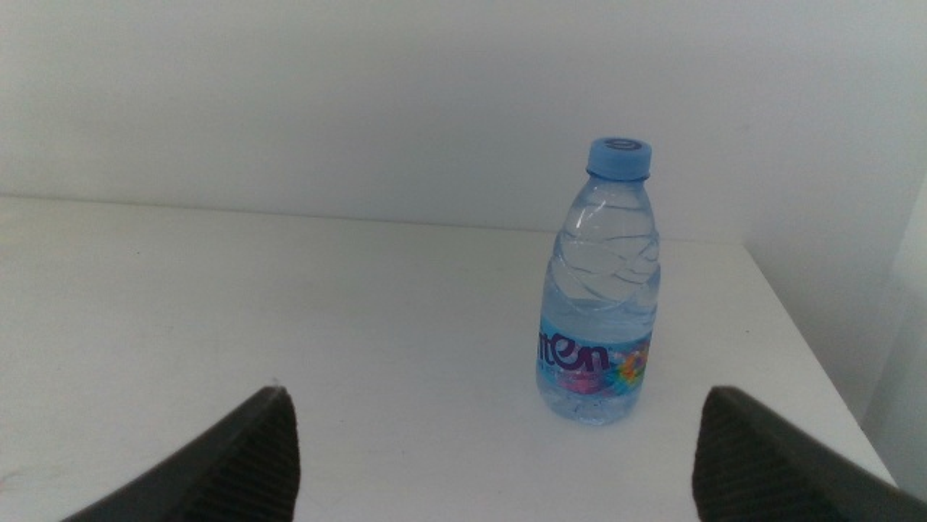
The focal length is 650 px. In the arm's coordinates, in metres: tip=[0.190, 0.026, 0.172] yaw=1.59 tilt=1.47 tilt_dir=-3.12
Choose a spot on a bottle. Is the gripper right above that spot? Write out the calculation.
Bottle: at (603, 267)
Where the gripper would land: below the picture
Error right in the picture: about 0.070 m
Error up in the picture: about 0.217 m
Picture right, in the arm's axes = (cos(yaw), sin(yaw)) = (cos(1.59), sin(1.59)) = (-0.019, 1.000)
Picture up, in the arm's axes = (-sin(yaw), cos(yaw)) = (-1.000, -0.019)
Move = error right * picture right + error up * picture up = 0.070 * (-0.019, 1.000) + 0.217 * (-1.000, -0.019) = (-0.218, 0.066) m
Target = tip + move = (0.190, 0.026) + (-0.218, 0.066) = (-0.028, 0.092) m
Distance to move = sqrt((-0.218)^2 + 0.066^2) = 0.228 m
Lined up (within 0.02 m)? 0.228 >= 0.02, so no
